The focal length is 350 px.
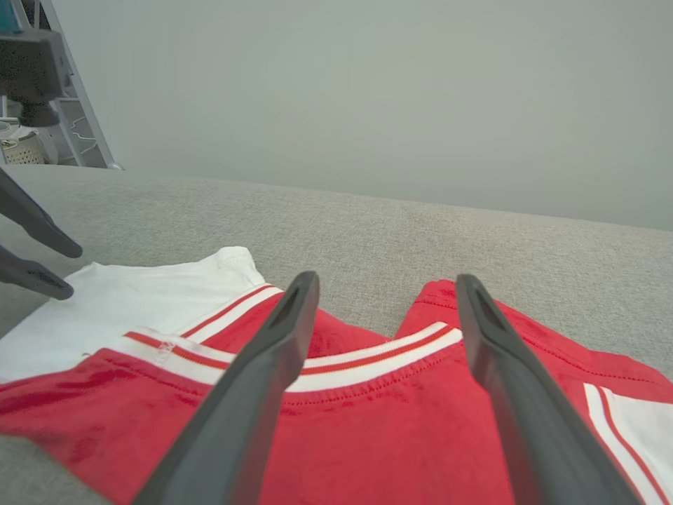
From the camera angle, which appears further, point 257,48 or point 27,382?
point 257,48

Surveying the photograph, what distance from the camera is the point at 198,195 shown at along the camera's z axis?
0.368m

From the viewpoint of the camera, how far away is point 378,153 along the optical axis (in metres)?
0.538

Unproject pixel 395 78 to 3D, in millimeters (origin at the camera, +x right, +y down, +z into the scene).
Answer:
(81, -240, 466)

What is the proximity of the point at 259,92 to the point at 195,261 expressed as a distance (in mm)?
386

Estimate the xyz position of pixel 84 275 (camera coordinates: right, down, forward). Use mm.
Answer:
(-173, 16, 253)

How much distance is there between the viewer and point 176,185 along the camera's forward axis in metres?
0.393

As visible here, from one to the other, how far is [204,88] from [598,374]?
636 mm

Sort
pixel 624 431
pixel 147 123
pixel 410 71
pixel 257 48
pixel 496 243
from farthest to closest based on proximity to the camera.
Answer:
pixel 147 123
pixel 257 48
pixel 410 71
pixel 496 243
pixel 624 431

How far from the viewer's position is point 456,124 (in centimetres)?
47.2

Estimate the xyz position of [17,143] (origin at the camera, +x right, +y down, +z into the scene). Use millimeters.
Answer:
(-1012, -348, 1163)

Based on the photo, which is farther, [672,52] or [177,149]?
[177,149]

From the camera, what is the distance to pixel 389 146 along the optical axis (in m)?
0.525

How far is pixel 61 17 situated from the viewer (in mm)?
594

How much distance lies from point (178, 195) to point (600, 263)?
15.63 inches

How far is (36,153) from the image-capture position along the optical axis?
1.249m

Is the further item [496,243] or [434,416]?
[496,243]

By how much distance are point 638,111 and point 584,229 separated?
0.709ft

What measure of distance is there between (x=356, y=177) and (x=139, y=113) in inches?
16.35

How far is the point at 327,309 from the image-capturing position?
22.2cm

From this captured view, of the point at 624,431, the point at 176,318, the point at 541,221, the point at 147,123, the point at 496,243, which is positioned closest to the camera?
the point at 624,431

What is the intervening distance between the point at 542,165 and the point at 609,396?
1.283 ft

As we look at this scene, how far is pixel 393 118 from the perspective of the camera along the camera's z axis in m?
0.499
